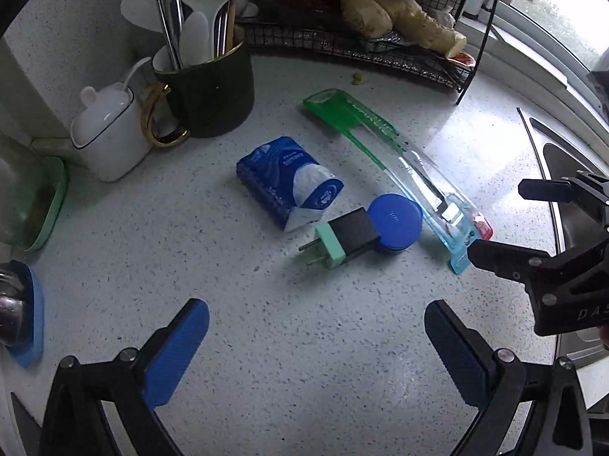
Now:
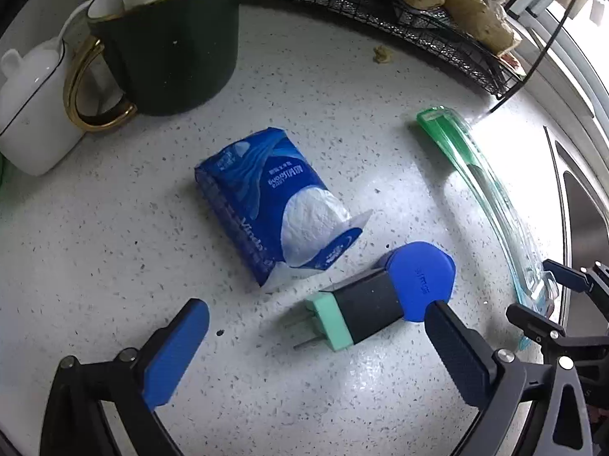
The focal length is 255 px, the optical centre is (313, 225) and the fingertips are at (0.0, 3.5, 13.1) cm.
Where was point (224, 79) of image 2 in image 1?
[248, 110]
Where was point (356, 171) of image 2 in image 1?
[343, 159]
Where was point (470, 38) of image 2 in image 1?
[424, 49]
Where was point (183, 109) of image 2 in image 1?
[222, 133]
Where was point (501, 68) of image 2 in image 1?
[454, 66]
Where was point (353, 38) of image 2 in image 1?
[336, 70]
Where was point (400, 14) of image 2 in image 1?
[365, 44]
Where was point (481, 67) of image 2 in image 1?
[436, 69]
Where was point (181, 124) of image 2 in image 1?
[222, 142]
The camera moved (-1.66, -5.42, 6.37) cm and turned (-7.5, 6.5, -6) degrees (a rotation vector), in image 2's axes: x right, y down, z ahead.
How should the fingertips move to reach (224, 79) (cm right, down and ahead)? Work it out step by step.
Match in image 1: (248, 110)
Lens distortion: too large to triangulate
Depth ≈ 14.3 cm
Right of the camera ≈ -5.9 cm
Down from the camera ≈ -9.8 cm
Offset = (right, down, depth) - fingertips = (-5.9, -9.8, 14.3) - (0.0, 3.5, 13.1) = (-5.9, -13.3, 1.2) cm
Is that point where the fingertips would close? no
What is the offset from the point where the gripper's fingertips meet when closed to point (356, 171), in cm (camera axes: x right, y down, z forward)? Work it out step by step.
Match in image 1: (343, 159)
Lens distortion: small
Without the rotation = (343, 159) rotated by (7.5, -6.5, 6) degrees = (323, 125)
Parallax in y = 125 - 171 = -46 px
Pixels from centre = 125 - 225 = -100 px
Depth = (focal length * move down - pixels from centre * move ahead) / parallax = (255 * (-5.42) - (-100) * 6.37) / (-46) = (-1382.1 - (-637)) / (-46) = -745.1 / (-46) = 16.2 cm
Right of the camera = (x - centre x) * depth / focal length = (356 - 313) * 16.2 / 255 = 2.7 cm
Down from the camera = (y - centre y) * depth / focal length = (171 - 225) * 16.2 / 255 = -3.4 cm
Offset = (right, down, depth) - fingertips = (2.7, -3.4, 16.2) - (0.0, 3.5, 13.1) = (2.7, -6.9, 3.1) cm
Is that point where the fingertips would close? no
